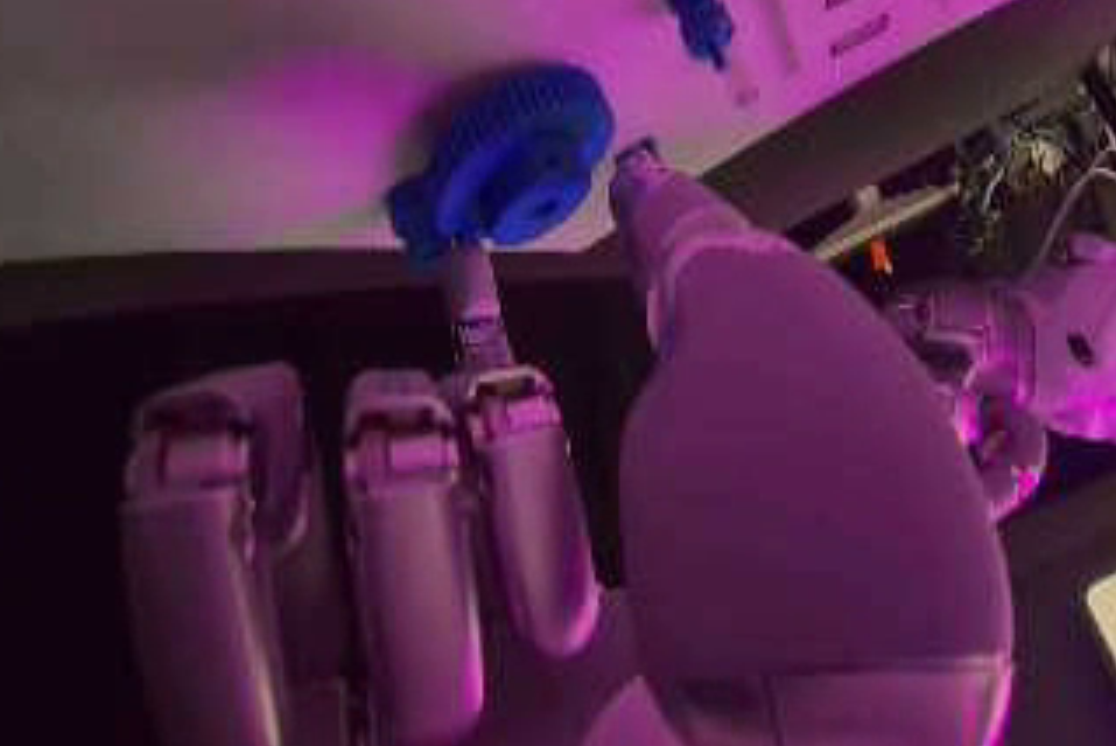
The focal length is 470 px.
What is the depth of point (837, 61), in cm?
17.0
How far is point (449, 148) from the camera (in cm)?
12.3
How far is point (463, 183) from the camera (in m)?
0.129
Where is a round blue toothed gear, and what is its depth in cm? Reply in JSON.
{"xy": [505, 148], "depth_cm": 12.6}
